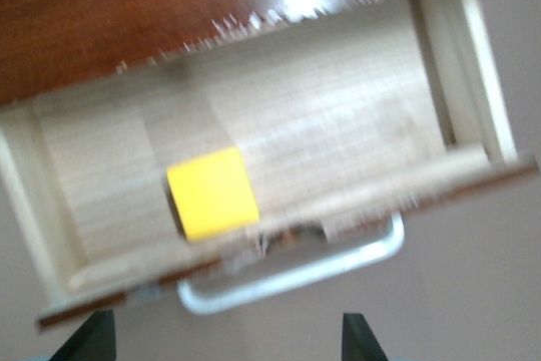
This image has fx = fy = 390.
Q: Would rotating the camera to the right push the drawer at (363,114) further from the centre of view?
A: No.
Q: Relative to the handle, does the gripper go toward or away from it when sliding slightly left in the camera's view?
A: Toward.
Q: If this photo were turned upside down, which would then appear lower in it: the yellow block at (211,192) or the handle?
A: The yellow block.
